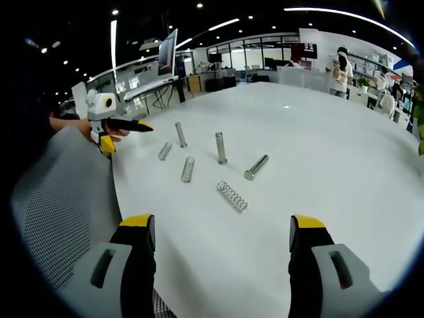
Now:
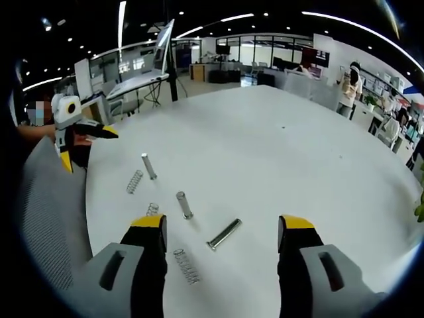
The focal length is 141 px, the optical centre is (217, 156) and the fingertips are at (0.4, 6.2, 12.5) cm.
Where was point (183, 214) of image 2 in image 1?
[217, 161]
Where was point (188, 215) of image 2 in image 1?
[222, 161]
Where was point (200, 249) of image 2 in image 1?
[239, 182]
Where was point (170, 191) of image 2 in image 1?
[201, 151]
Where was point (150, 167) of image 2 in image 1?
[182, 135]
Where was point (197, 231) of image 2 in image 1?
[233, 170]
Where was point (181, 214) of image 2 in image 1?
[216, 162]
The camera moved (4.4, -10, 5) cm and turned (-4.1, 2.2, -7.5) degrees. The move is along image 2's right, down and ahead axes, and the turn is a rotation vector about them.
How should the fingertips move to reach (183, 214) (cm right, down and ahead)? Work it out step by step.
Match in image 1: (217, 161)
Lens distortion: too large to triangulate
Depth ≈ 20.1 cm
Right of the camera ≈ -5.3 cm
Down from the camera ≈ 9.0 cm
From the fingertips = (right, down, depth) - fingertips = (-5.3, 9.0, 20.1) - (0.4, 6.2, 12.5) = (-5.7, 2.8, 7.6) cm
Between the fingers? no
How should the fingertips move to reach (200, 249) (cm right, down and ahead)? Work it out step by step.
Match in image 1: (239, 182)
Lens distortion: too large to triangulate
Depth ≈ 16.3 cm
Right of the camera ≈ -2.3 cm
Down from the camera ≈ 12.9 cm
From the fingertips = (right, down, depth) - fingertips = (-2.3, 12.9, 16.3) - (0.4, 6.2, 12.5) = (-2.7, 6.7, 3.8) cm
Between the fingers? no
